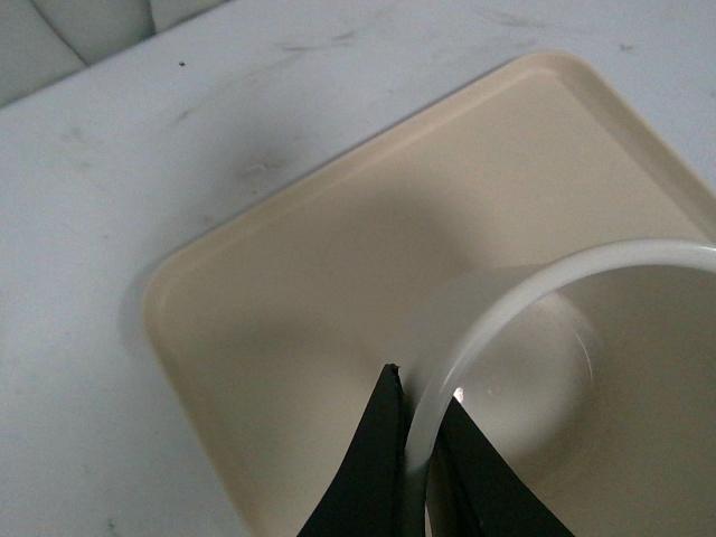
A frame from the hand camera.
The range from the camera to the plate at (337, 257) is 9.4 in.
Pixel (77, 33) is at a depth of 9.9 in.
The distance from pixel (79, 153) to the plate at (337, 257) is 6.4 in.
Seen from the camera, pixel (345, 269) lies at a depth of 9.4 in.
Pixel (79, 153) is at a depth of 10.1 in.
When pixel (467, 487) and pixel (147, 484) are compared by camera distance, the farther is pixel (147, 484).
